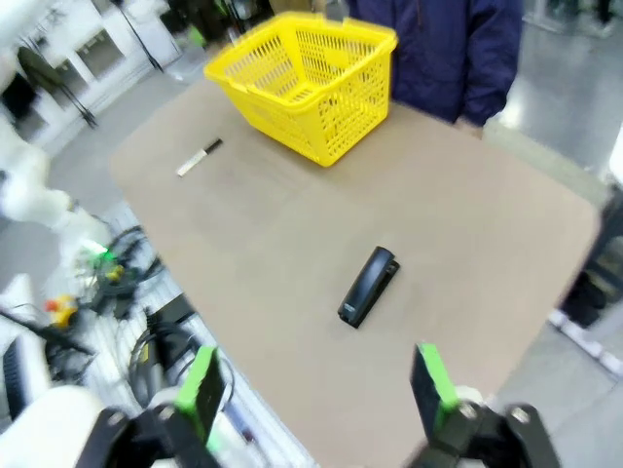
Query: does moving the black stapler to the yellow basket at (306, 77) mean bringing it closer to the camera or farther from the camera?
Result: farther
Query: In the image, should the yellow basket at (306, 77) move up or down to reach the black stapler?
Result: down
